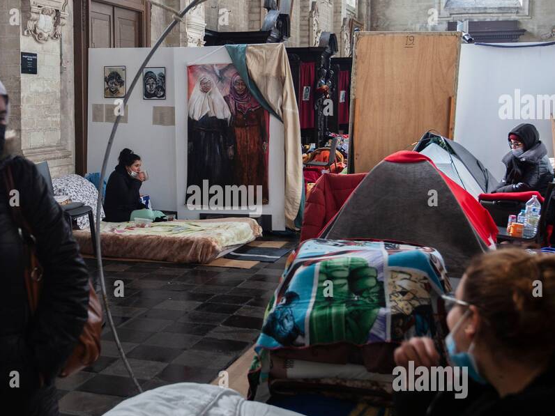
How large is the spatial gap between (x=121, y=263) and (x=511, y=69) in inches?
235

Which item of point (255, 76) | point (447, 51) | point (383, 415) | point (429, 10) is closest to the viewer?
point (383, 415)

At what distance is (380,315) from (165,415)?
95 centimetres

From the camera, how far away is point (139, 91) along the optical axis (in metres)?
9.87

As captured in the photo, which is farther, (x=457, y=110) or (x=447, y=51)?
(x=457, y=110)

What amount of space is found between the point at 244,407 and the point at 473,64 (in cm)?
931

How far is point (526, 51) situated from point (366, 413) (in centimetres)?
876

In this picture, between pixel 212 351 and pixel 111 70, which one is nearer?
pixel 212 351

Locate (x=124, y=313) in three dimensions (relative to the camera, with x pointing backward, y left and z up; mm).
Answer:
(-5740, 1106, -761)

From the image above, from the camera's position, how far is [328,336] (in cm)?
292

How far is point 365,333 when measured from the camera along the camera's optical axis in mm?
2888

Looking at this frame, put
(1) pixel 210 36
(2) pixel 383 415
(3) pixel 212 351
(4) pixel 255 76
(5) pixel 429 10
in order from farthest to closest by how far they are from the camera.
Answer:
1. (5) pixel 429 10
2. (1) pixel 210 36
3. (4) pixel 255 76
4. (3) pixel 212 351
5. (2) pixel 383 415

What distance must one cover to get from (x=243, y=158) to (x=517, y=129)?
307 centimetres

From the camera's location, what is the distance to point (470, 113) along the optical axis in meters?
10.9

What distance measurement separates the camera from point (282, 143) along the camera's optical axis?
9425mm

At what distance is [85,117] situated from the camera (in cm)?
1014

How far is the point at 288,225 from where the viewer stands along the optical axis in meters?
9.57

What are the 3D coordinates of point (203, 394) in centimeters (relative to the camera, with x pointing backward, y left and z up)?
(-244, 23, -57)

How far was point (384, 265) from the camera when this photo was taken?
3.04 metres

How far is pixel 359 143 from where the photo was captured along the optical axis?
7524mm

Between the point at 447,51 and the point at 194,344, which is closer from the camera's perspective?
the point at 194,344

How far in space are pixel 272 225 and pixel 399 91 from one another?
109 inches

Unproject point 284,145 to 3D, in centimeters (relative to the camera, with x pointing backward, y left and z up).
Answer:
(-942, -8, 72)
